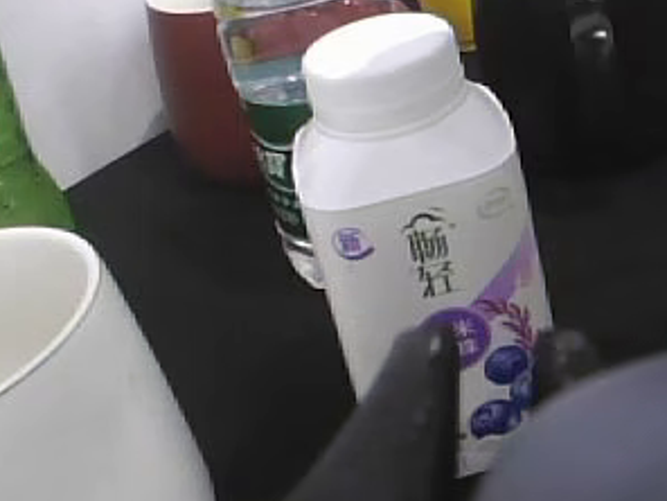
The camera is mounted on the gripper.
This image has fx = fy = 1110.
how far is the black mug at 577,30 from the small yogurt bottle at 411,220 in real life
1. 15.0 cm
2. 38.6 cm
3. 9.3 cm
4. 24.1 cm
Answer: 1
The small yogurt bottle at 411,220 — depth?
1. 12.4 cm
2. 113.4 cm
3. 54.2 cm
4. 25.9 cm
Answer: 4
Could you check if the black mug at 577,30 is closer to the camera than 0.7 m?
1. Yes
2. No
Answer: 1
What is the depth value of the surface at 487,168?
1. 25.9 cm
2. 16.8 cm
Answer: 1
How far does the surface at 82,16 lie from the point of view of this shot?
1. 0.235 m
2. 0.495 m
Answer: 2
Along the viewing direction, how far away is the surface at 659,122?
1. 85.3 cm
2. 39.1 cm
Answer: 2
